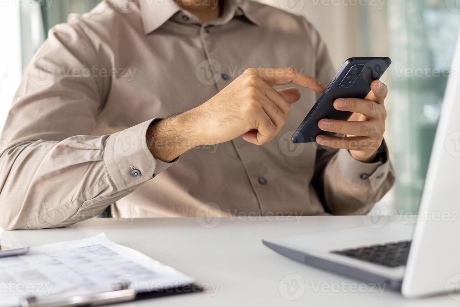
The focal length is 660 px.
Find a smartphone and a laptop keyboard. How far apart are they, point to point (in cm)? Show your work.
Smartphone: at (341, 89), depth: about 82.2 cm
Laptop keyboard: at (380, 253), depth: about 61.8 cm
Offset in the image plane: about 17.3 cm
Depth offset = 82.2 - 61.8 = 20.4 cm
Straight-line distance = sqrt(offset in the image plane^2 + depth offset^2) = sqrt(17.3^2 + 20.4^2) = 26.7 cm
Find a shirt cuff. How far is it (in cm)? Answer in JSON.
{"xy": [131, 157], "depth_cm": 82.7}
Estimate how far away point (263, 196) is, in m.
1.071
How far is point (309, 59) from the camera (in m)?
1.195
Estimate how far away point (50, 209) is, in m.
0.849
